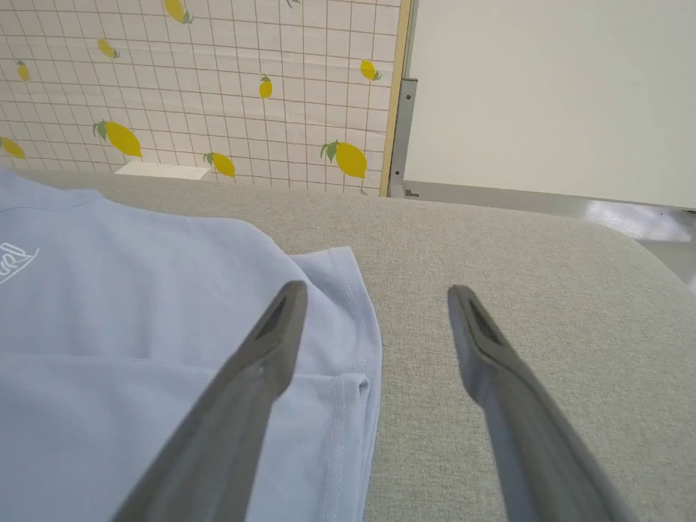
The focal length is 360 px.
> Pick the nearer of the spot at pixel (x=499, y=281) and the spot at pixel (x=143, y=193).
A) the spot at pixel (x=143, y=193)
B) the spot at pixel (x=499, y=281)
B
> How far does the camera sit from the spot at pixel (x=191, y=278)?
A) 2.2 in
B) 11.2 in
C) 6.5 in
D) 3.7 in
B
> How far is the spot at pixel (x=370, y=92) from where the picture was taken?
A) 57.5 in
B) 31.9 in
B
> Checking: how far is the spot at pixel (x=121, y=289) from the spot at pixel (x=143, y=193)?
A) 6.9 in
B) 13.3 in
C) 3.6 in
A
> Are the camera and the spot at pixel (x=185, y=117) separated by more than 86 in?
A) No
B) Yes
A
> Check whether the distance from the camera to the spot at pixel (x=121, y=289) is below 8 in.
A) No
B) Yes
A
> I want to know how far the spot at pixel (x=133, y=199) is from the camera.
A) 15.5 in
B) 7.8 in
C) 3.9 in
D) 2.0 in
A
